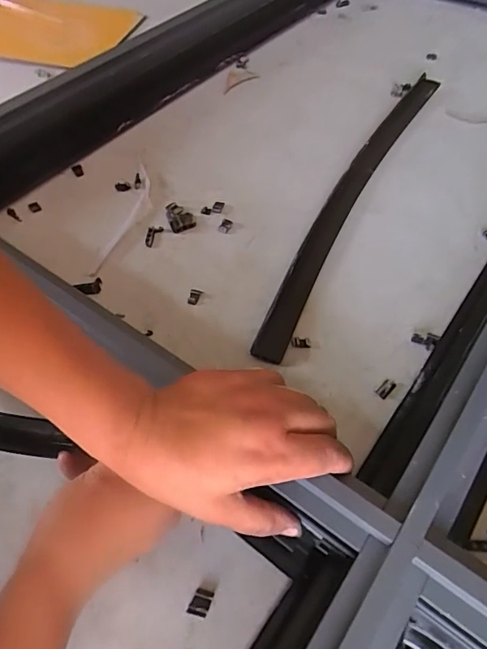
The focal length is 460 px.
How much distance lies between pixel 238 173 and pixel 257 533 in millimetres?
439

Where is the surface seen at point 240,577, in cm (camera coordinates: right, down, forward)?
(-0.2, 17.3, 31.7)

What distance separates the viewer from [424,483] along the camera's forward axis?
11.02 inches

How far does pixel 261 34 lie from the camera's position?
2.645ft

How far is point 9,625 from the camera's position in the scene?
21.8 cm

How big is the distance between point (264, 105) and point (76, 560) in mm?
636

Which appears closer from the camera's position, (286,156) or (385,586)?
(385,586)

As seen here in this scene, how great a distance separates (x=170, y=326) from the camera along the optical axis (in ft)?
1.458

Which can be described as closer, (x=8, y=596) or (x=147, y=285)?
(x=8, y=596)

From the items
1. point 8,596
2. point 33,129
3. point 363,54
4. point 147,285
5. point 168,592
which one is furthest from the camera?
point 363,54

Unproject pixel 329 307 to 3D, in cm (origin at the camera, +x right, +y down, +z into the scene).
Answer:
(8.5, -1.6, 45.4)

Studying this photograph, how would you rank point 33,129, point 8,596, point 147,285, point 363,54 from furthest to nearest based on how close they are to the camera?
point 363,54, point 33,129, point 147,285, point 8,596

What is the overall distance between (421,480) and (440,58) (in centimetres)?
76.2

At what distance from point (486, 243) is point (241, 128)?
34.8cm

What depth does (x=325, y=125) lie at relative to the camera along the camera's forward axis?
0.652m

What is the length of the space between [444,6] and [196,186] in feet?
2.301

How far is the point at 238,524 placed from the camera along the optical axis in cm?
27.1

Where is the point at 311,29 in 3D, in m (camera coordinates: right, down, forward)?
(0.123, -0.536, 0.842)

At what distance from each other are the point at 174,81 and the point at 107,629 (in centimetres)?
68.8

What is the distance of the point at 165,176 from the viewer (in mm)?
582

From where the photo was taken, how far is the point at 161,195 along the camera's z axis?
22.08 inches

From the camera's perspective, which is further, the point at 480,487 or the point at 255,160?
the point at 255,160

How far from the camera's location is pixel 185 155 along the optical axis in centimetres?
58.6
